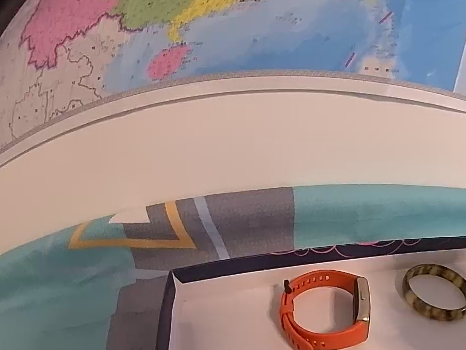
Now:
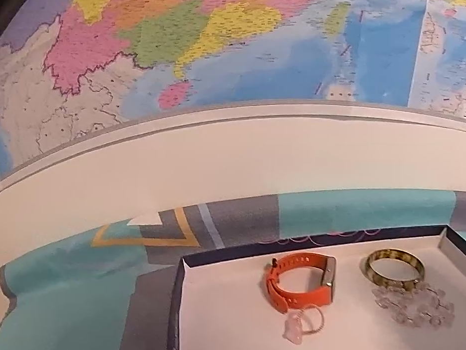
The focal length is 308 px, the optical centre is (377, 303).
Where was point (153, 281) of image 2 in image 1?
[139, 297]
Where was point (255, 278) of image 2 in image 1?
[264, 301]
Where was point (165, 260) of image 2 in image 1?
[156, 265]
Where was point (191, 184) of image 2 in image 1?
[187, 173]
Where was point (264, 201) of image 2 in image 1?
[275, 195]
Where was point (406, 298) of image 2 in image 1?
[453, 334]
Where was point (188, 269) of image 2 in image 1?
[180, 286]
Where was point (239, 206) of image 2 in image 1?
[245, 202]
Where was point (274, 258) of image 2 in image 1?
[288, 278]
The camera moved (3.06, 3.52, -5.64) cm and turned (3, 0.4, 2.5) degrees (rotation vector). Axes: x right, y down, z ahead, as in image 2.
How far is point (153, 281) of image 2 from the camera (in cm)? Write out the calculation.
Same point in image 1: (139, 297)
Lens distortion: too large to triangulate
Depth by eye: about 24.8 cm
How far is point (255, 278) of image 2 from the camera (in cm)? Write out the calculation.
Same point in image 1: (264, 301)
Lens distortion: too large to triangulate
Depth by eye: about 27.3 cm
